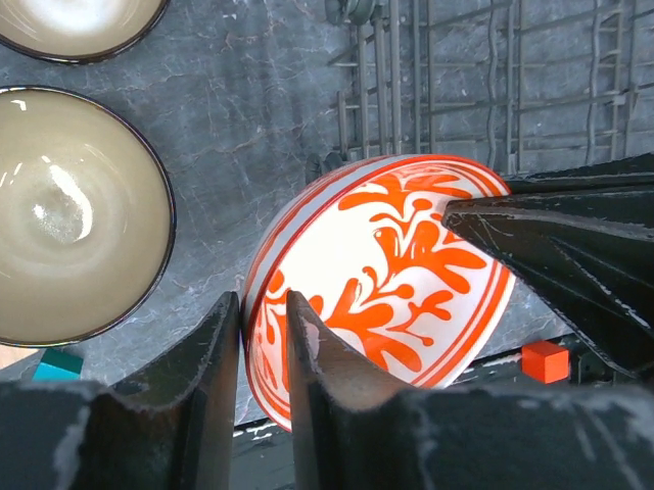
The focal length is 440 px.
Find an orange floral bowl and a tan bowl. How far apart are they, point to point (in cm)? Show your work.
Orange floral bowl: at (403, 288), depth ~ 19.7 cm
Tan bowl: at (33, 214), depth ~ 26.2 cm
Offset in the image plane ~ 20.4 cm
Depth offset = 26.2 - 19.7 = 6.5 cm
Straight-line distance = sqrt(offset in the image plane**2 + depth offset**2) = sqrt(20.4**2 + 6.5**2) = 21.4 cm
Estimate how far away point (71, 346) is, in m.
0.289
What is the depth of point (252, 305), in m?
0.130
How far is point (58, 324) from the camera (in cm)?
23.2
